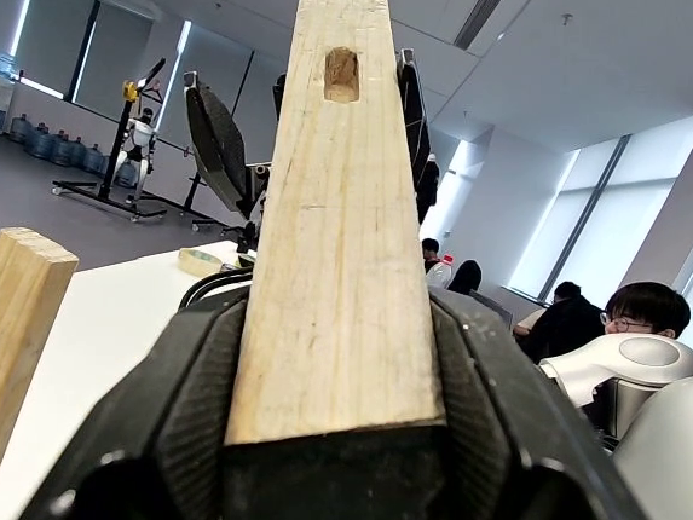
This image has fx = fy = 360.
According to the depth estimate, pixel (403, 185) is 0.099 m from the camera.
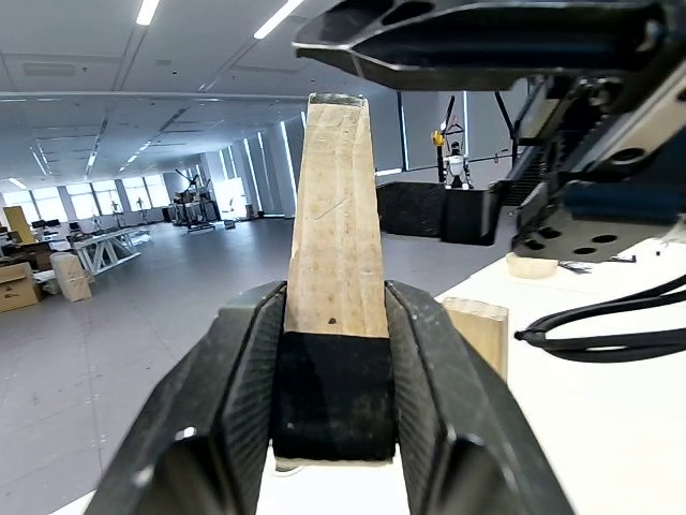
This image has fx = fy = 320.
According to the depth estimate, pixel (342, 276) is 0.092 m from the camera.
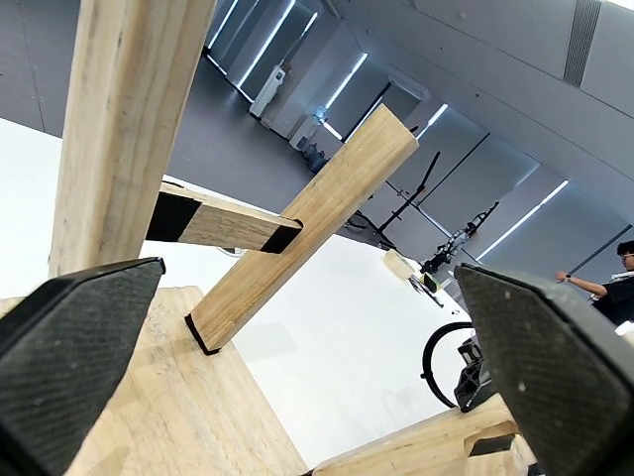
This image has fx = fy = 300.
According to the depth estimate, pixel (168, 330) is 0.240 m from the camera.
